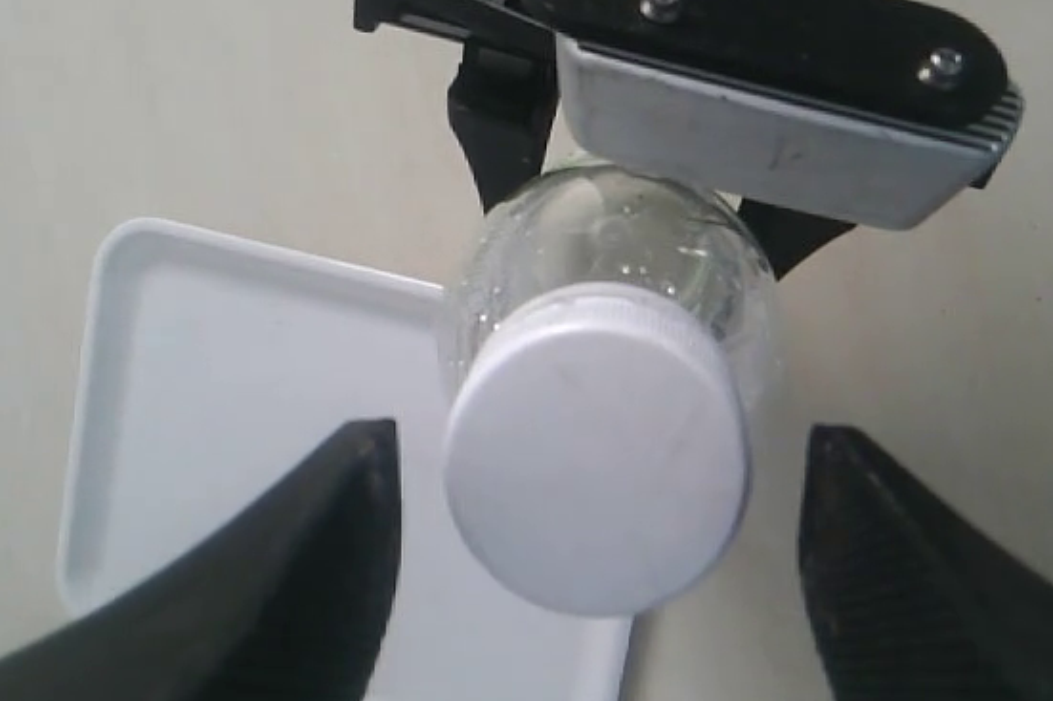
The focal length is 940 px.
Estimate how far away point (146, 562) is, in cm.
41.8
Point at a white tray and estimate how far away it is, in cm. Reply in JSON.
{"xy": [224, 340], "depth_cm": 40.2}
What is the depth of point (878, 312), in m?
0.33
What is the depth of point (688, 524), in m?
0.12
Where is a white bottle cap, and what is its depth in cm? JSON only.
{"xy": [597, 447], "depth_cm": 11.8}
